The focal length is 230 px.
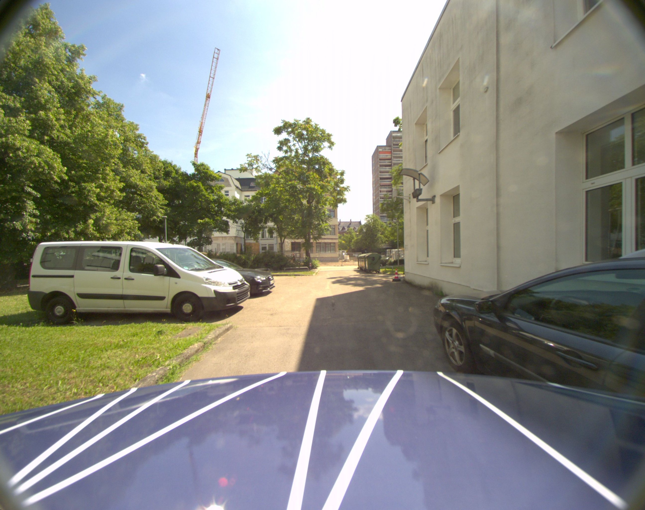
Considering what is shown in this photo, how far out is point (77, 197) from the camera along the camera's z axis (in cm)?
999

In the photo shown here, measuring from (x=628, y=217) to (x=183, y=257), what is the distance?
321 inches

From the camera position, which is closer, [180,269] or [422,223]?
[180,269]

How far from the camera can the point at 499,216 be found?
471cm

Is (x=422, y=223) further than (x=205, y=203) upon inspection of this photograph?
No

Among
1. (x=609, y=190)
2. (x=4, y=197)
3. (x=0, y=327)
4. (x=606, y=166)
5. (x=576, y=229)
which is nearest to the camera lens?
(x=609, y=190)

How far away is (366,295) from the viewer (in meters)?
8.25

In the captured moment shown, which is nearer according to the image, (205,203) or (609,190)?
(609,190)

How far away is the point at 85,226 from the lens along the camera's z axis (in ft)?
34.0

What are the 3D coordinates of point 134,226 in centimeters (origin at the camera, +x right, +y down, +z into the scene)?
(-1109, -180, 1325)

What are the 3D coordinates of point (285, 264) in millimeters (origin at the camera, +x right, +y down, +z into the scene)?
(-3590, 669, 21141)

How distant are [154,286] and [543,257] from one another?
7.62 metres

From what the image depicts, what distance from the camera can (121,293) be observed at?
507 cm

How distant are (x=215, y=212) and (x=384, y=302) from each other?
21.0m

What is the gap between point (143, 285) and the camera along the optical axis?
5.04 meters

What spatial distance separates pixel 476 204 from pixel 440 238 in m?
2.17

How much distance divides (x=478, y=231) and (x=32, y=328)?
10.4 meters

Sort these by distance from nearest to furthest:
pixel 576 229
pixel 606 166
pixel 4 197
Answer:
pixel 576 229, pixel 606 166, pixel 4 197

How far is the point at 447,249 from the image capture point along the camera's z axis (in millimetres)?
7318

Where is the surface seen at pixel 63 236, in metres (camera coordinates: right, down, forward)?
(-11.02, -0.86, 9.59)

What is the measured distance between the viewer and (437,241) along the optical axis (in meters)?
7.61

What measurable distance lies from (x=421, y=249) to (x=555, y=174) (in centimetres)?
580

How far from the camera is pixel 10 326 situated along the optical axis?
4.97 meters
